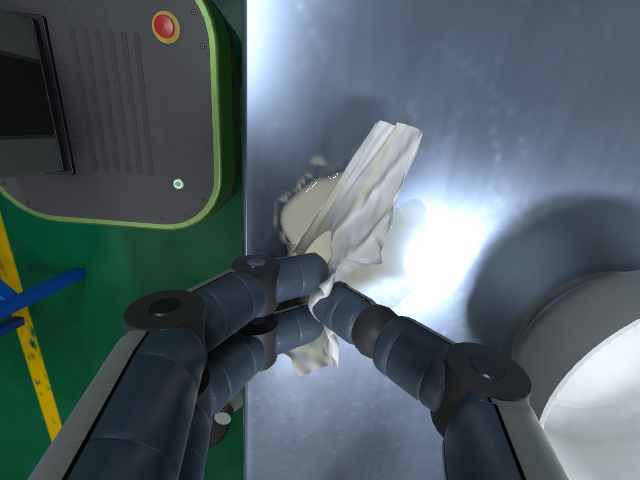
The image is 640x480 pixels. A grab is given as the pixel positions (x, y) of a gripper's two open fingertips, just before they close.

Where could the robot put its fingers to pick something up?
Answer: [[158, 43], [171, 9]]

